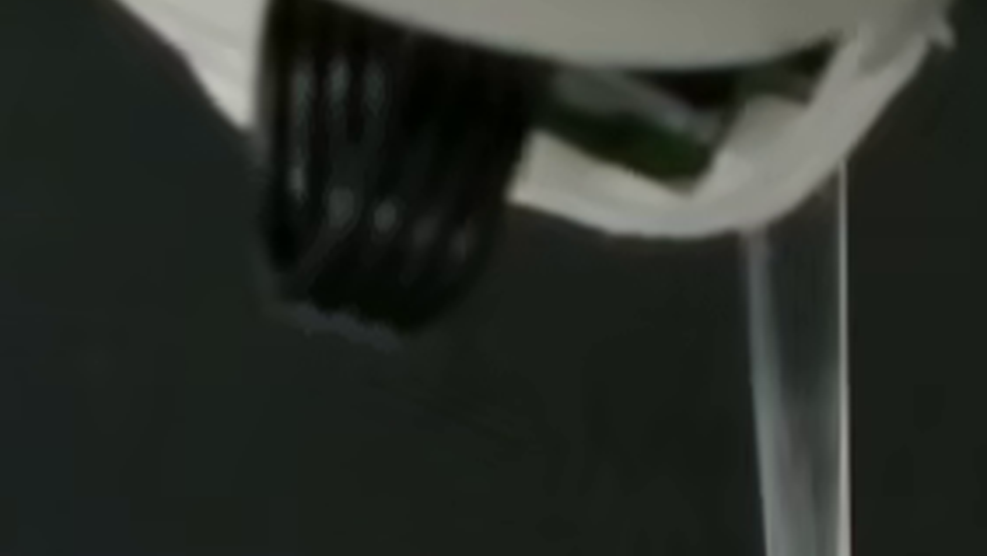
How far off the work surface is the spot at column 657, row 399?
Its height is 0.0 centimetres.

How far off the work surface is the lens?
The camera is at 30.3 centimetres.

